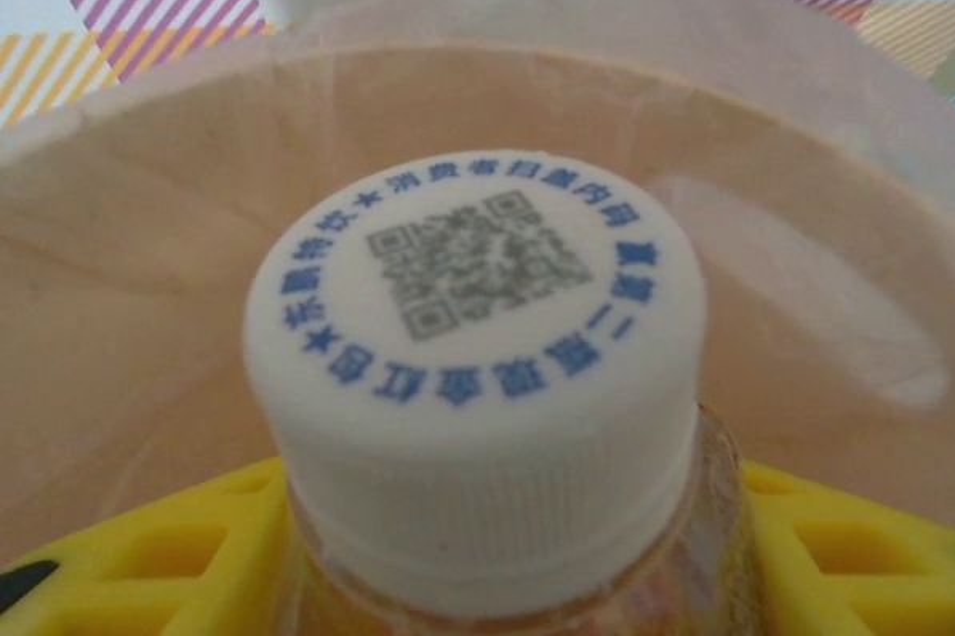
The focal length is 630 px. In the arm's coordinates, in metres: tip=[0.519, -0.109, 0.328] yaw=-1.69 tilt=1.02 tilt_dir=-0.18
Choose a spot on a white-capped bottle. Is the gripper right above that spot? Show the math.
White-capped bottle: at (480, 397)
Where the gripper would land: (508, 491)
Offset right in the picture ~ -0.006 m
Offset up in the picture ~ -0.002 m
Picture right, in the arm's axes = (cos(yaw), sin(yaw)) = (cos(-1.69), sin(-1.69)) = (-0.119, -0.993)
Picture up, in the arm's axes = (-sin(yaw), cos(yaw)) = (0.993, -0.119)
Move = offset right * picture right + offset up * picture up = -0.006 * (-0.119, -0.993) + (-0.002) * (0.993, -0.119) = (-0.001, 0.006) m
Target = tip + move = (0.519, -0.109) + (-0.001, 0.006) = (0.518, -0.103) m
Length of the move = sqrt((-0.001)**2 + 0.006**2) = 0.006 m
Lined up (within 0.02 m)? 0.006 < 0.02, so yes
